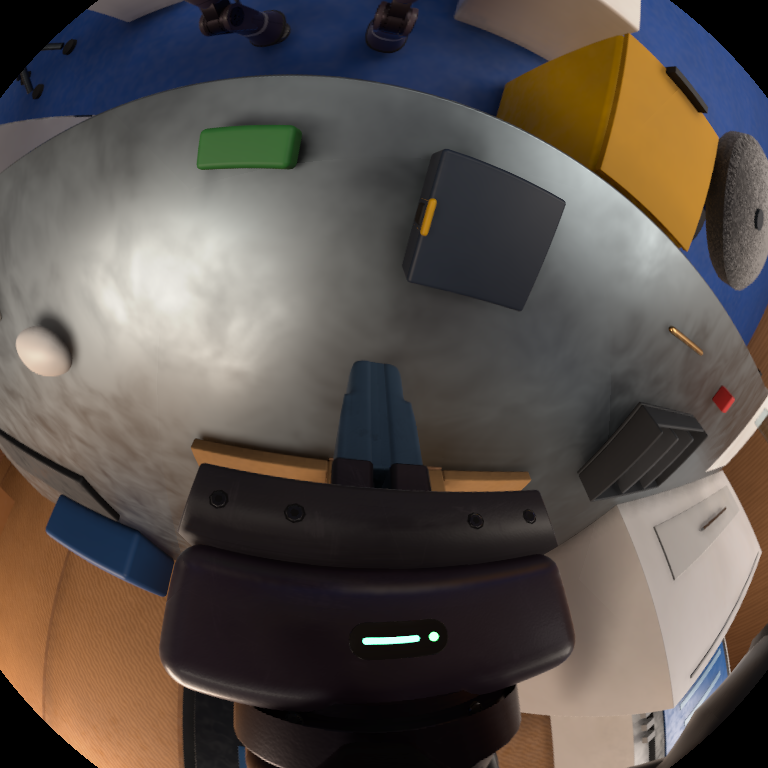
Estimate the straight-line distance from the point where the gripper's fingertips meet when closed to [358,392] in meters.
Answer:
0.030

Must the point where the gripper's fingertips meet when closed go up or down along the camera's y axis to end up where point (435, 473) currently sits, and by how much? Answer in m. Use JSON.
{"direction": "down", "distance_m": 0.073}

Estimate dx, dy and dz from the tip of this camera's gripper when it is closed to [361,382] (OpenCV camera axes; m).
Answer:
(-0.001, -0.006, -0.025)

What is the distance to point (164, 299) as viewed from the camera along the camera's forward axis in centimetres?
13.3

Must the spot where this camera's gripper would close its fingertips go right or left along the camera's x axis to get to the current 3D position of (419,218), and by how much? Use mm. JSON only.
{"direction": "right", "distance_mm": 22}

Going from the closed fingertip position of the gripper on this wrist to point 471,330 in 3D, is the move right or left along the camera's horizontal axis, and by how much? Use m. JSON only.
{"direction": "right", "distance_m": 0.058}

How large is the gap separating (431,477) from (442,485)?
12 millimetres

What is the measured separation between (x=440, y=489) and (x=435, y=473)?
1.6 centimetres

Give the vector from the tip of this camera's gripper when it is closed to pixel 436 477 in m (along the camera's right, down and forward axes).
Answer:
(0.052, 0.076, 0.107)

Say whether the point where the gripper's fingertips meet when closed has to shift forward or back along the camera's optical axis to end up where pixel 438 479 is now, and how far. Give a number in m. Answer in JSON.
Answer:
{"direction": "forward", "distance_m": 0.105}

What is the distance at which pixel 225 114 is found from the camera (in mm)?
76

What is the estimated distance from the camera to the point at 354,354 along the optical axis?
16.8 cm

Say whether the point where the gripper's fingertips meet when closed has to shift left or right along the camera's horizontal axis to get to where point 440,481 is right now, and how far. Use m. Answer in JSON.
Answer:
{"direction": "right", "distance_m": 0.056}

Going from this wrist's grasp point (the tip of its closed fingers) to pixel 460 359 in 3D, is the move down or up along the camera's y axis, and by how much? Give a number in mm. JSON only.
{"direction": "up", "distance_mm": 20}

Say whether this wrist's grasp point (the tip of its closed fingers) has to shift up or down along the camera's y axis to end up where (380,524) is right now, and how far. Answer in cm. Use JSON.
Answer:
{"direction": "down", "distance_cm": 2.6}

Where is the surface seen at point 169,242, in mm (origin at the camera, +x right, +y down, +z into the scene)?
(-116, -77, 113)

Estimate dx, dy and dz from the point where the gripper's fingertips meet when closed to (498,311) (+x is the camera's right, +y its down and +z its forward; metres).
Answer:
(0.073, -0.046, 0.022)

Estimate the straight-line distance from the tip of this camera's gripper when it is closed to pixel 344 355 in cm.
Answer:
4.6

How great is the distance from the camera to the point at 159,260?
0.118 m
